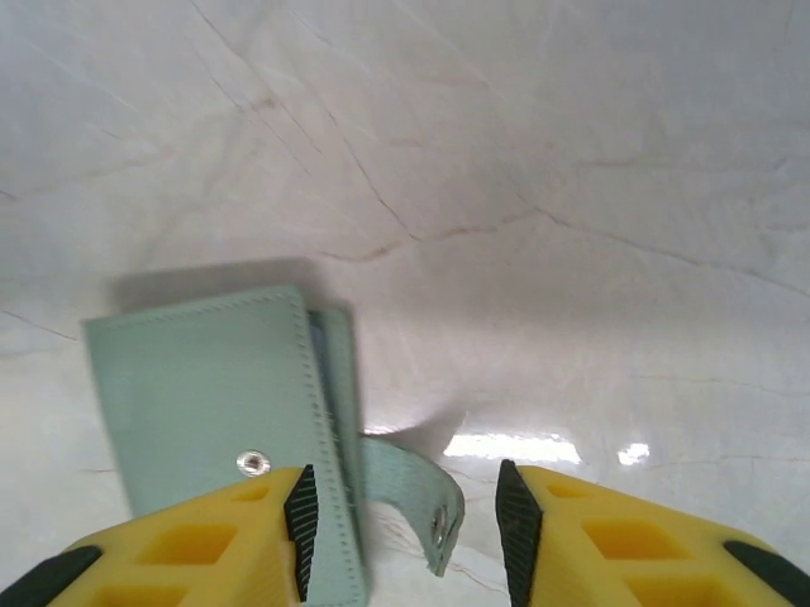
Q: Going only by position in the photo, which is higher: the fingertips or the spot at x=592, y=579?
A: the fingertips
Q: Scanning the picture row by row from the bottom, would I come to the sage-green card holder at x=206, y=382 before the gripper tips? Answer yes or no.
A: no
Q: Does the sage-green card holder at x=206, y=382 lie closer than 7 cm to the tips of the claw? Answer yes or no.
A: no
